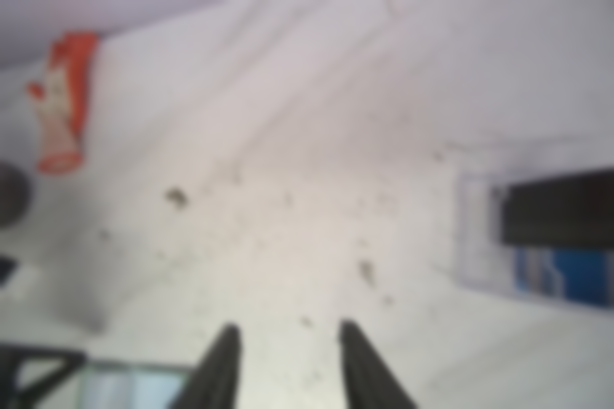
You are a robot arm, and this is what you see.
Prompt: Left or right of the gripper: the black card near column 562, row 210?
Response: right

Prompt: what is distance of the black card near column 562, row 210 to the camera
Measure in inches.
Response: 7.3 inches

